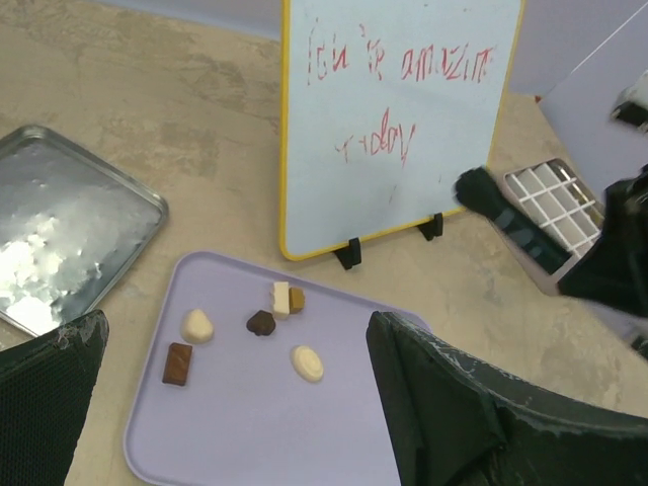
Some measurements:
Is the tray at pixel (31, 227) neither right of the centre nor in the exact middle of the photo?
yes
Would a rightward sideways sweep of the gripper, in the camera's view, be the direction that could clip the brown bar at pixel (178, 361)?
no
